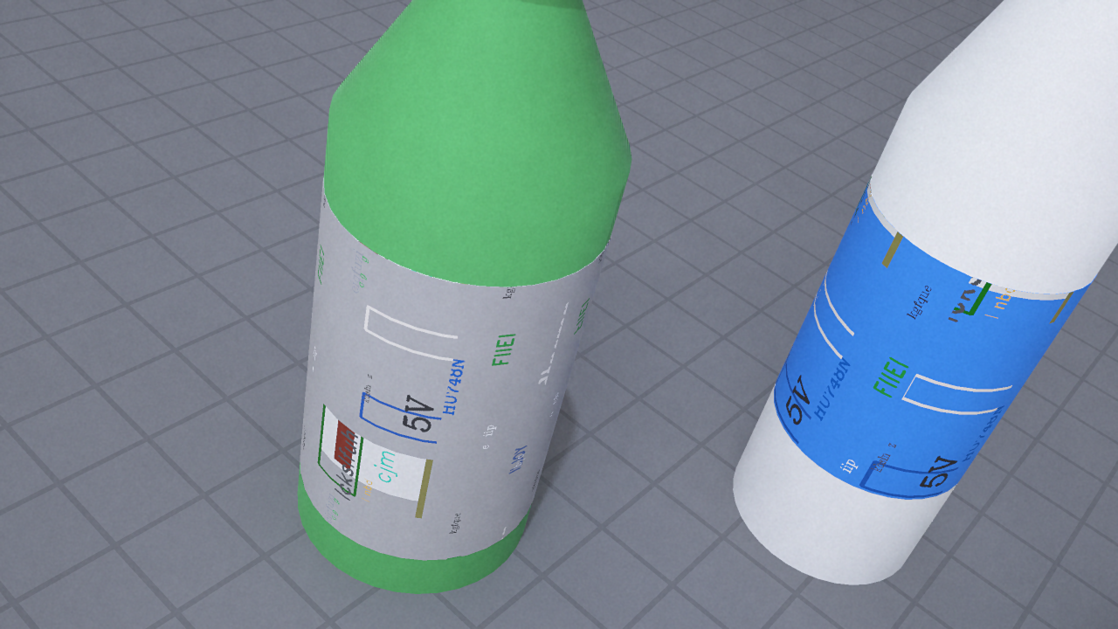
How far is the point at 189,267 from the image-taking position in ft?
1.215

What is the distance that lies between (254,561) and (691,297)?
0.663 feet

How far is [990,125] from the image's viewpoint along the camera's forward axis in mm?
238

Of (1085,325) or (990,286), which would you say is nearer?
(990,286)

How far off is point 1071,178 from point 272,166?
300 mm

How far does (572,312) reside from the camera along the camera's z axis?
0.796 feet

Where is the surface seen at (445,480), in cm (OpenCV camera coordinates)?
(-2.8, 4.0, 26.0)

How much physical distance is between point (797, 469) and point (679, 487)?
45mm

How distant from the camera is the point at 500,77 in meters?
0.206

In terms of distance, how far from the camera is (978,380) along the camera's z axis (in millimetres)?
269

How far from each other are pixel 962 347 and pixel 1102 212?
45 millimetres

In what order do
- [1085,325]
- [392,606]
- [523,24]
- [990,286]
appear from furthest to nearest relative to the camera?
[1085,325] > [392,606] > [990,286] > [523,24]

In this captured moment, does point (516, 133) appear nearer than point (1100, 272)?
Yes

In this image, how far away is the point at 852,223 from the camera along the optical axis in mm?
283

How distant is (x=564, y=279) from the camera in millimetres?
231

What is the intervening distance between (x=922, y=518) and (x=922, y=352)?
0.066 meters

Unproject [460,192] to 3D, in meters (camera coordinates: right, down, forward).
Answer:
(-0.019, -0.024, 0.209)

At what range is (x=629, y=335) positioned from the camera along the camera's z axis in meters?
0.393

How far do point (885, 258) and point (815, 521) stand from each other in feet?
0.286

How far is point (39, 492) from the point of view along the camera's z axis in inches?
11.34

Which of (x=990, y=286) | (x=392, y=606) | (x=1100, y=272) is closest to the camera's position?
(x=990, y=286)

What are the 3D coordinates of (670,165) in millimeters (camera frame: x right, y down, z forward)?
(52, -69, 495)

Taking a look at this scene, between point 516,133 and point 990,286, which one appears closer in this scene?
point 516,133
